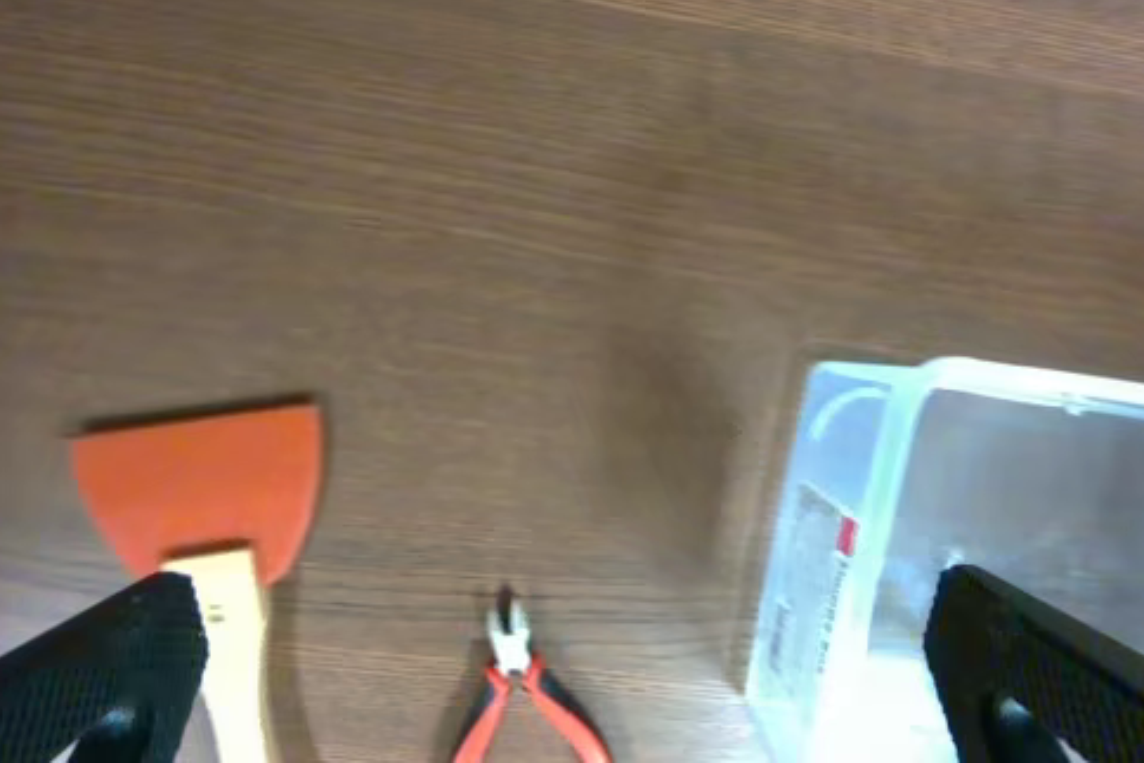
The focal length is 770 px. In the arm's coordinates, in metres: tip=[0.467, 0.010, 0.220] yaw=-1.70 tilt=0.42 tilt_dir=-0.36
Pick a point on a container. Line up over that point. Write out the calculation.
Container: pixel (1128, 492)
Spot straight below the gripper: (514, 390)
Gap right in the picture ≈ 0.287 m
Gap up in the picture ≈ -0.049 m
Picture right, in the arm's axes = (cos(yaw), sin(yaw)) = (cos(-1.70), sin(-1.70)) = (-0.129, -0.992)
Picture up, in the arm's axes = (-sin(yaw), cos(yaw)) = (0.992, -0.129)
Move = gap right × picture right + gap up × picture up = 0.287 × (-0.129, -0.992) + (-0.049) × (0.992, -0.129) = (-0.086, -0.278) m
New position = tip + move = (0.467, 0.010) + (-0.086, -0.278) = (0.381, -0.268) m
Length of the move = √((-0.086)² + (-0.278)²) = 0.291 m
Lined up to begin with (within 0.02 m)? 0.291 ≥ 0.02, so no
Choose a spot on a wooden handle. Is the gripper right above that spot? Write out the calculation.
Wooden handle: pixel (230, 596)
Spot straight below the gripper: (514, 390)
Gap right in the picture ≈ -0.113 m
Gap up in the picture ≈ -0.080 m
Picture right, in the arm's axes = (cos(yaw), sin(yaw)) = (cos(-1.70), sin(-1.70)) = (-0.129, -0.992)
Picture up, in the arm's axes = (-sin(yaw), cos(yaw)) = (0.992, -0.129)
Move = gap right × picture right + gap up × picture up = -0.113 × (-0.129, -0.992) + (-0.080) × (0.992, -0.129) = (-0.065, 0.122) m
New position = tip + move = (0.467, 0.010) + (-0.065, 0.122) = (0.402, 0.132) m
Length of the move = √((-0.065)² + 0.122²) = 0.138 m
Lined up (within 0.02 m)? 0.138 ≥ 0.02, so no
